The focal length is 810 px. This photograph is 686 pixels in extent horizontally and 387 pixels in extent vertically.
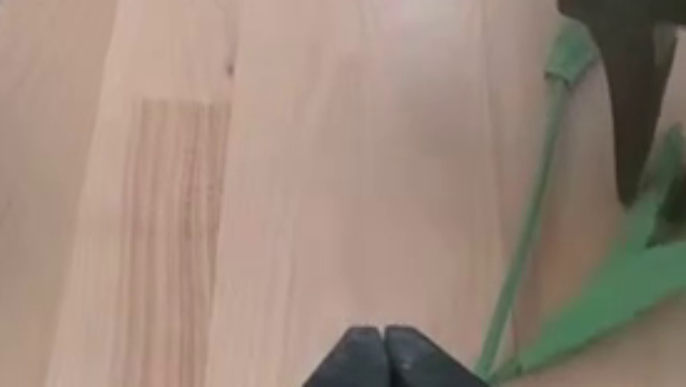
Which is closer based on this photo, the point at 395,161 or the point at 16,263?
the point at 16,263

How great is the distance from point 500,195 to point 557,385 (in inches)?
2.64

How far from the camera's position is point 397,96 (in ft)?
0.97

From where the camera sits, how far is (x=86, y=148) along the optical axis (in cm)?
27.0

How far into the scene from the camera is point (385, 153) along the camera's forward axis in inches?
11.04

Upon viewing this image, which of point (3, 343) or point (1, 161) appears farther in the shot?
point (1, 161)

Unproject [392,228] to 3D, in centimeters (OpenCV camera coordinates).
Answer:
(1.6, 1.2, 26.5)

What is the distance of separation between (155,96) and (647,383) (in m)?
0.19

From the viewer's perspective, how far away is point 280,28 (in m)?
0.31

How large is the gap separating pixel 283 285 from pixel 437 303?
0.05 meters

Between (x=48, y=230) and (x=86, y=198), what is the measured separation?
0.02 m

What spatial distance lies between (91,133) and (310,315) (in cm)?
10.0

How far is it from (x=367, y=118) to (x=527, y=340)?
0.10 meters

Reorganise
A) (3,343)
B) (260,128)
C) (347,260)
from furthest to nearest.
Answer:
(260,128)
(347,260)
(3,343)

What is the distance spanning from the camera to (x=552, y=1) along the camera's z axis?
0.33m

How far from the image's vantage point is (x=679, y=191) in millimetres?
276

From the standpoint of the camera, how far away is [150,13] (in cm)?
30.6

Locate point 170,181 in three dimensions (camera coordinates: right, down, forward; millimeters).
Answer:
(-57, -4, 266)

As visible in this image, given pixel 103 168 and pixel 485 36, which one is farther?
pixel 485 36

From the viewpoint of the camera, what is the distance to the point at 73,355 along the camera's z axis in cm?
23.0

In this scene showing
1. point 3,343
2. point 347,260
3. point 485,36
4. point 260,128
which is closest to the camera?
point 3,343

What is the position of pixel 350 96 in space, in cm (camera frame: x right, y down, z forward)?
(0.2, -3.4, 29.3)

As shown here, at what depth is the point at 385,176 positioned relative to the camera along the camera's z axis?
27.6 cm
